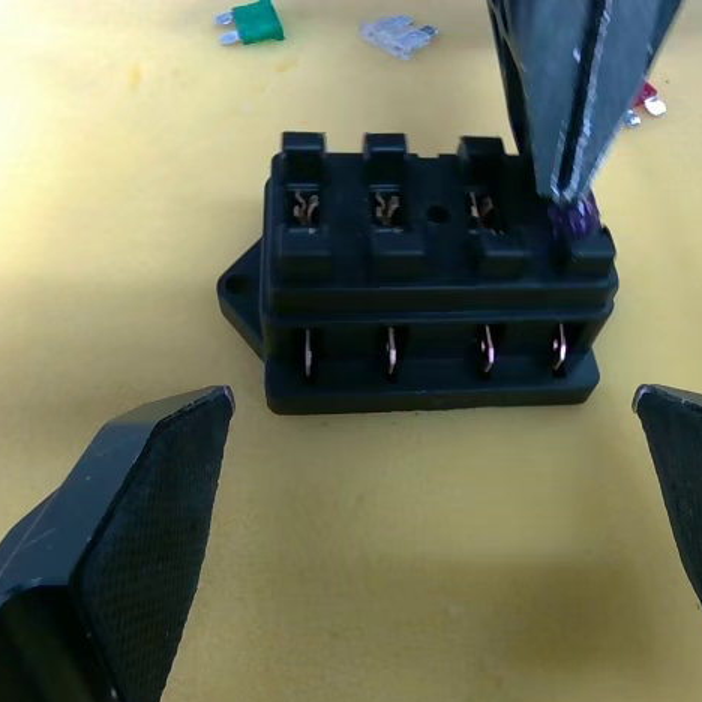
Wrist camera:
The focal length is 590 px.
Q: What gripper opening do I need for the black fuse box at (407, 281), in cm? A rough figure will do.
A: 5 centimetres.
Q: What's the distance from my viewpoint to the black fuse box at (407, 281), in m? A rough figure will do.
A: 0.10 metres.
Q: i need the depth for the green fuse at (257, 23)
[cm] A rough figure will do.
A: 18 centimetres.
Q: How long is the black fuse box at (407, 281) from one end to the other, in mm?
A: 78 millimetres.
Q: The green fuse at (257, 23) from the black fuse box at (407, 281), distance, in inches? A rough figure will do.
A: 5 inches.
